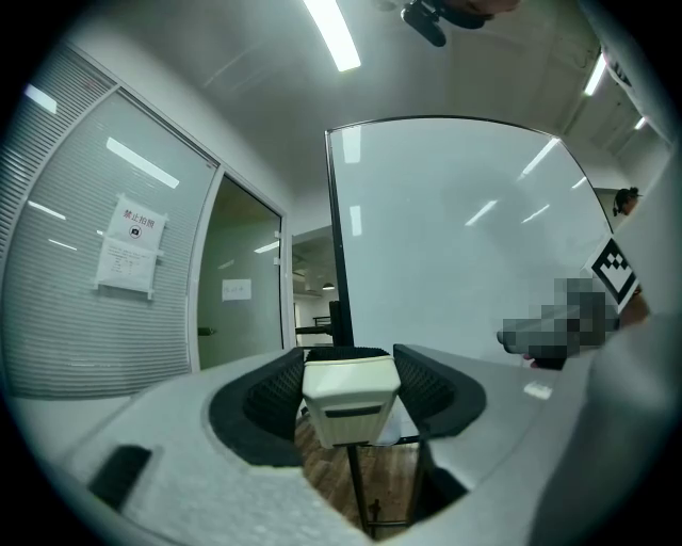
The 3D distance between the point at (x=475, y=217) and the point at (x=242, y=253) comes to 5ft.
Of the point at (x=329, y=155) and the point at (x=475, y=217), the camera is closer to the point at (x=475, y=217).
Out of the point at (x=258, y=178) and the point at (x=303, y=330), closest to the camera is the point at (x=258, y=178).
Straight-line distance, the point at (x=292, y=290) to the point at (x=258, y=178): 4ft.
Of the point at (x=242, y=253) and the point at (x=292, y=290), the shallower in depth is the point at (x=242, y=253).
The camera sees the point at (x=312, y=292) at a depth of 8ft.
